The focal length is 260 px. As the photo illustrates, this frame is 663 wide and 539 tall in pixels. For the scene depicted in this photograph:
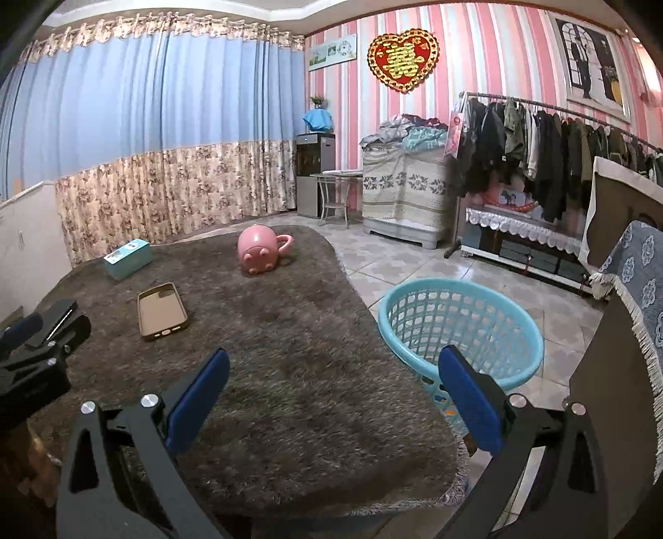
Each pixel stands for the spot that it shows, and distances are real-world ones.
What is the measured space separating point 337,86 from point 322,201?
4.772 feet

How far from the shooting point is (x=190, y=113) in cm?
189.4

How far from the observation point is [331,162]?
2.808m

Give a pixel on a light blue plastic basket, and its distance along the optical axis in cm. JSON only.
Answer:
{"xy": [450, 284], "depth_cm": 41.6}

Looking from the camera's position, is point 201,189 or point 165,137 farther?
point 201,189

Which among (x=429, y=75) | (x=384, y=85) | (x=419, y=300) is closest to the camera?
(x=419, y=300)

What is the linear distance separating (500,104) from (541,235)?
1.010 m

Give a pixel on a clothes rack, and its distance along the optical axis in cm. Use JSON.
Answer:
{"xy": [539, 166], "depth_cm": 114.9}

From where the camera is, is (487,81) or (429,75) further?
(429,75)

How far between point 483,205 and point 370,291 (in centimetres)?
132.5

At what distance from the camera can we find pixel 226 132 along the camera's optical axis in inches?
88.75

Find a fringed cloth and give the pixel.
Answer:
(634, 290)

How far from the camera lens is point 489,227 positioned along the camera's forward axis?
66.02 inches

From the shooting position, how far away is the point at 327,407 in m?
0.199

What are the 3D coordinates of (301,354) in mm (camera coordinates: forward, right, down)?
(260, -33, 87)

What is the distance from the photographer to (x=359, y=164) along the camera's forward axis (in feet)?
8.833

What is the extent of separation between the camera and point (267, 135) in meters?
2.605

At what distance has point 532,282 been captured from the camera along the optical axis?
4.757ft

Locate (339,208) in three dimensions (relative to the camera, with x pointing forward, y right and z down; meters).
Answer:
(2.769, 0.076, -0.703)

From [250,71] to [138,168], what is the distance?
5.315 ft

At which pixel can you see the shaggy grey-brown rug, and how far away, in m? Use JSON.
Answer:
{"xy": [298, 365], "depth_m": 0.246}
